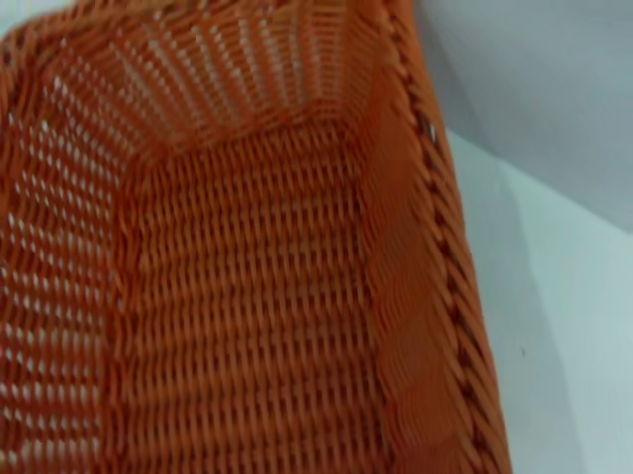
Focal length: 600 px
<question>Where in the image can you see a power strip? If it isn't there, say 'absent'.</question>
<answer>absent</answer>
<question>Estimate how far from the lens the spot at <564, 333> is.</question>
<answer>0.253 m</answer>
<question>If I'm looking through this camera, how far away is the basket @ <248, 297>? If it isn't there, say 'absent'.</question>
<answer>0.285 m</answer>
